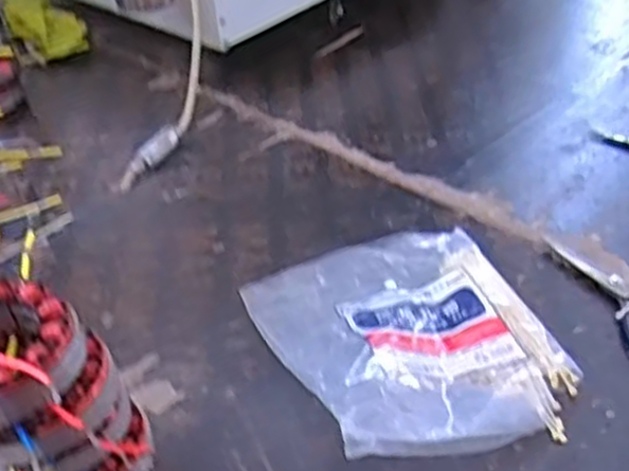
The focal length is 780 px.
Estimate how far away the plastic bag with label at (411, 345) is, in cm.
59.9
